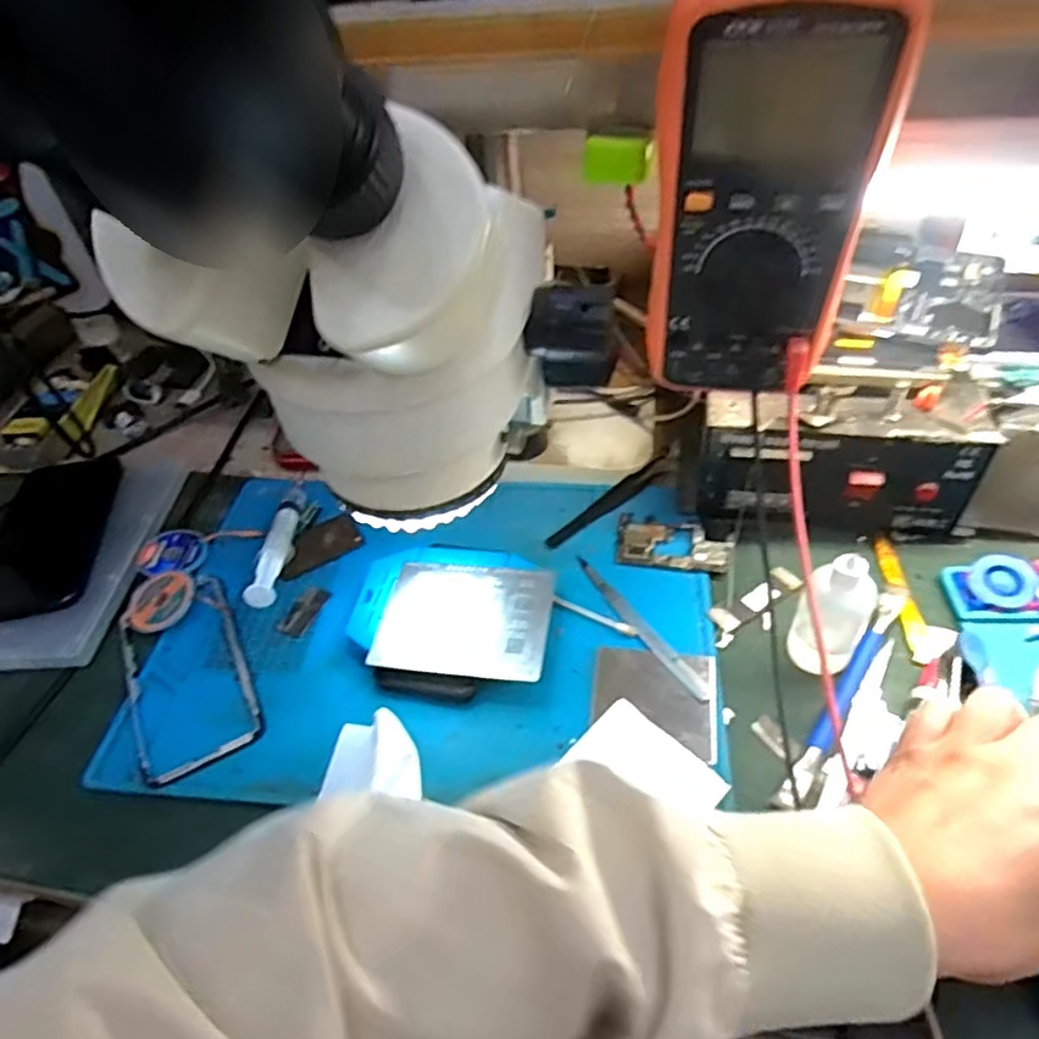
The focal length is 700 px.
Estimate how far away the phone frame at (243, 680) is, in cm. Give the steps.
Edge pixels: (124, 613), (175, 784)
Actual size across the line of sight: about 11.0 cm
Size in the image = sqrt((175 - 124)^2 + (784 - 613)^2) = 178 px
Distance = focal length * actual size / size in the image = 700 * 11.0 / 178 = 43.3 cm
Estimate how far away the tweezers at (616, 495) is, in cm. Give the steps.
Edge pixels: (544, 545), (673, 458)
Actual size across the line of sight: about 11.2 cm
Size in the image = sqrt((673 - 544)^2 + (545 - 458)^2) = 156 px
Distance = focal length * actual size / size in the image = 700 * 11.2 / 156 = 50.3 cm
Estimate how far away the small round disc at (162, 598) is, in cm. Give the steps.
Edge pixels: (127, 603), (192, 602)
Actual size across the line of sight: about 4.3 cm
Size in the image = sqrt((192 - 127)^2 + (603 - 602)^2) = 65 px
Distance = focal length * actual size / size in the image = 700 * 4.3 / 65 = 46.3 cm
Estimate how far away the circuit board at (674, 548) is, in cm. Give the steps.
Edge pixels: (616, 537), (731, 555)
Actual size across the line of sight: about 7.9 cm
Size in the image = sqrt((731 - 616)^2 + (555 - 537)^2) = 116 px
Distance = focal length * actual size / size in the image = 700 * 7.9 / 116 = 47.7 cm
